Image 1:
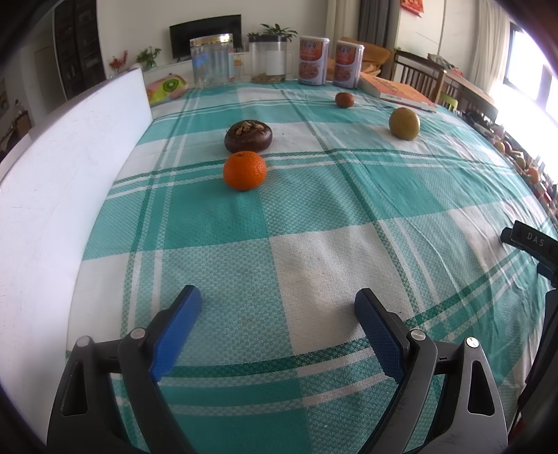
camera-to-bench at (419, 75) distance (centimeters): 130.6
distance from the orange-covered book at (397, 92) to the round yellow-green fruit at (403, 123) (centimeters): 27.0
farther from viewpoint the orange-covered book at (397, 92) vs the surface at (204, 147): orange-covered book at (397, 92)
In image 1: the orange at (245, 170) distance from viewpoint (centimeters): 15.5
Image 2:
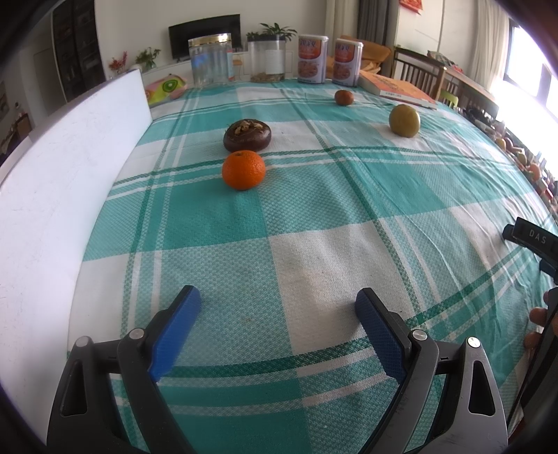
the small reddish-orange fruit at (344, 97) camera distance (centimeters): 29.1
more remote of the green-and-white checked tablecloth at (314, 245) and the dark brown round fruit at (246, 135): dark brown round fruit
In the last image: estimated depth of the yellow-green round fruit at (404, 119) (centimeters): 22.7
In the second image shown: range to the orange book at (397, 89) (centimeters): 37.7
